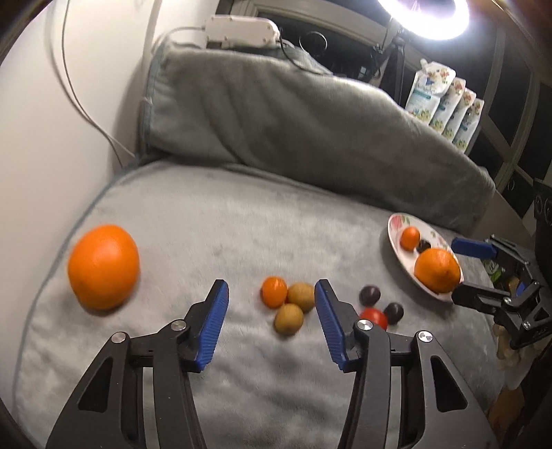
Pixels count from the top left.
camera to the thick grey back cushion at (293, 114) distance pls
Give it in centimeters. 27 cm
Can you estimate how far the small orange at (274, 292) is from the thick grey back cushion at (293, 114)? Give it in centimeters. 24 cm
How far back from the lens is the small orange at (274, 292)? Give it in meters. 0.18 m
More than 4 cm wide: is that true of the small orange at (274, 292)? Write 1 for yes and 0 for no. 0
